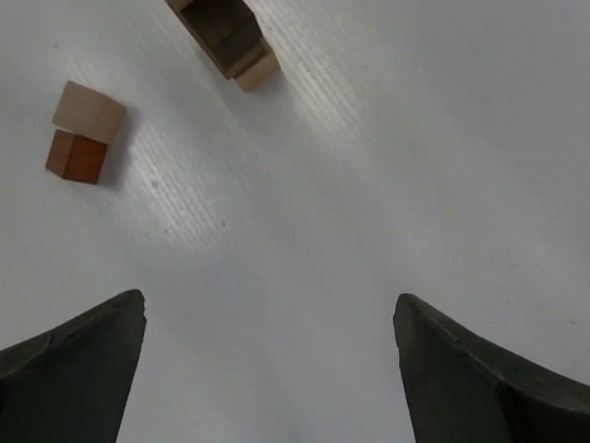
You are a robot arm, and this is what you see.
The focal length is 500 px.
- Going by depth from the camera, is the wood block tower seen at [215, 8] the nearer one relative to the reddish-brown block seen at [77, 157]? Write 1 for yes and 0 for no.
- 1
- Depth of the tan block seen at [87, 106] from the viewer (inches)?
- 12.6 in
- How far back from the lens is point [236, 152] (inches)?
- 13.3 in
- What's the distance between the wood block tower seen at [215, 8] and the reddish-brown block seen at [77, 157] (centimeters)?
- 13.2 cm
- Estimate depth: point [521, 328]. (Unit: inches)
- 12.4 in
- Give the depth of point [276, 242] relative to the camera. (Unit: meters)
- 0.333 m
